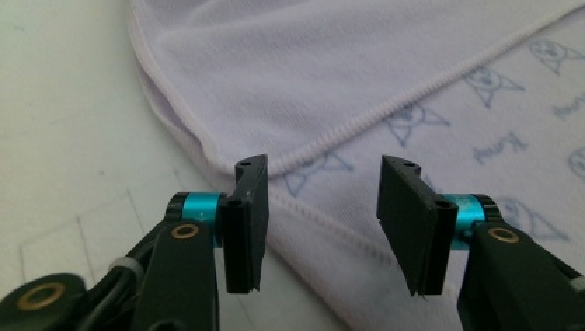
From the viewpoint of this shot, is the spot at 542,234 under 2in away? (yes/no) No.
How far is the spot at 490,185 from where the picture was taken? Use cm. 12.8cm.
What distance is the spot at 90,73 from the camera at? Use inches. 6.4in.
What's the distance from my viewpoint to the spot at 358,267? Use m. 0.108m.
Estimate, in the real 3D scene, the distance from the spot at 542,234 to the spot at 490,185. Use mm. 25mm.
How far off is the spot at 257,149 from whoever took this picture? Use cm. 12.3cm.
